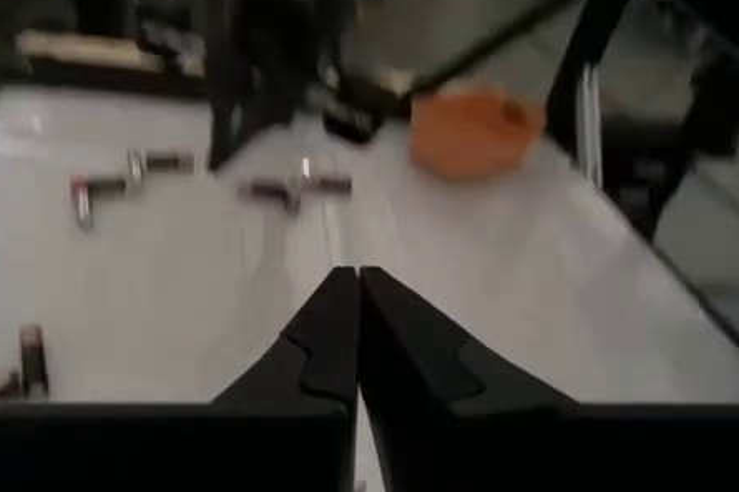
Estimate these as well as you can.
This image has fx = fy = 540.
Query: How far are the gripper fingertips from the dark Duracell battery at x=32, y=351? Roughly is fine.
Result: 29 cm.
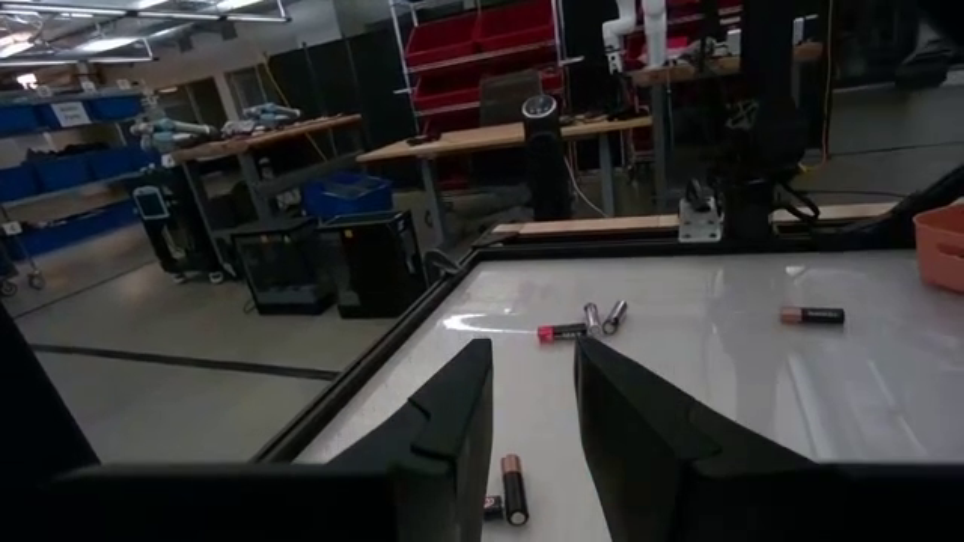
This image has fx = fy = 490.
Query: How far are the gripper fingertips from the dark cylindrical battery at x=514, y=488? Roughly is fine.
Result: 23 cm.
